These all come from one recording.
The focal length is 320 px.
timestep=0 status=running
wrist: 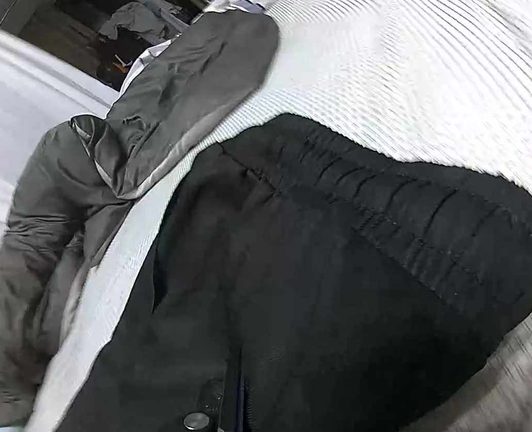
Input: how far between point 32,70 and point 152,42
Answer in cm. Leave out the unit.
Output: 220.0
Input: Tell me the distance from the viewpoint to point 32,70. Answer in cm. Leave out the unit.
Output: 141.6
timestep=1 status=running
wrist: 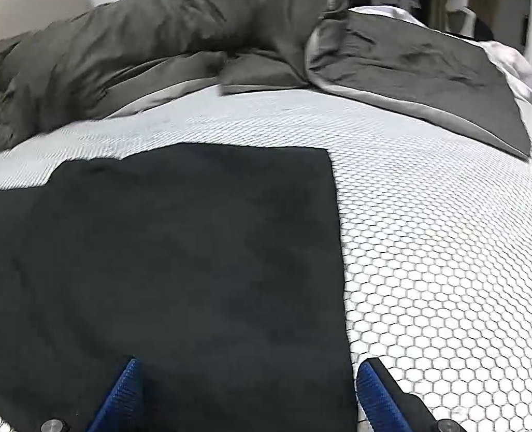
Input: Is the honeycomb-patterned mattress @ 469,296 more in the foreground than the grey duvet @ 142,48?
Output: Yes
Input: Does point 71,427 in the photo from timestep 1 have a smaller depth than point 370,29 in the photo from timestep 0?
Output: Yes
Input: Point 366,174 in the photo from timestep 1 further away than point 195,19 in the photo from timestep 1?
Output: No
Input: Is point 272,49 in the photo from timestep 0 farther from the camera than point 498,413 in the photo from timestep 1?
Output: Yes
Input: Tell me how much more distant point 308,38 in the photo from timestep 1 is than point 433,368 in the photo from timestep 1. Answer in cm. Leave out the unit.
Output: 50.2
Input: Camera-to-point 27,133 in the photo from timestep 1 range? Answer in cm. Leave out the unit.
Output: 59.2
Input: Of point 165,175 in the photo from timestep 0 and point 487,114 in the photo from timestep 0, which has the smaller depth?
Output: point 487,114 in the photo from timestep 0
